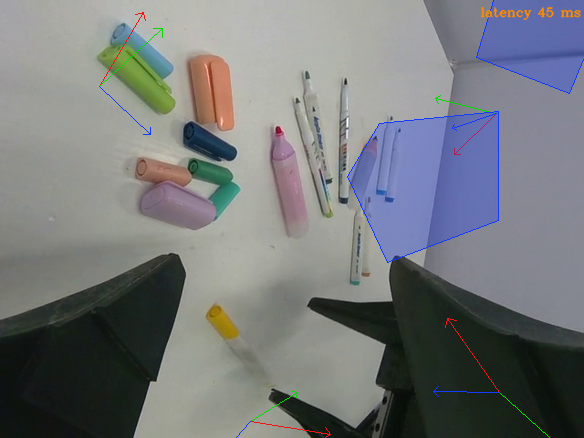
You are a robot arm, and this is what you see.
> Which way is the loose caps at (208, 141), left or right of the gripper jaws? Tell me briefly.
Confirmed: left.
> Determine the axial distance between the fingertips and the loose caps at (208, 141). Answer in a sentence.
The loose caps at (208, 141) are 9.8 centimeters ahead.
